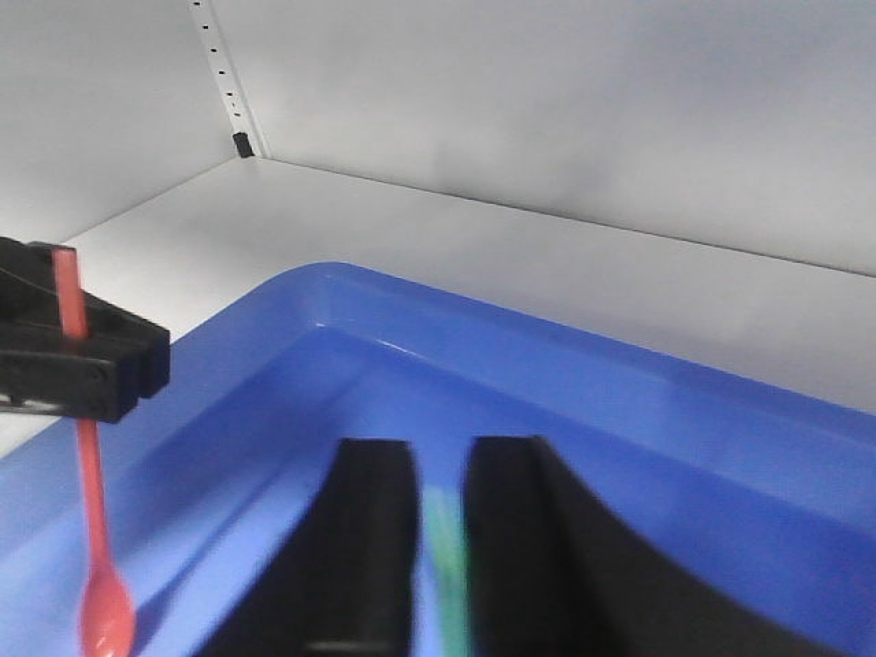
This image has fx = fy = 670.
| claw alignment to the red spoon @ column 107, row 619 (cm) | left 11.0, down 11.0 |
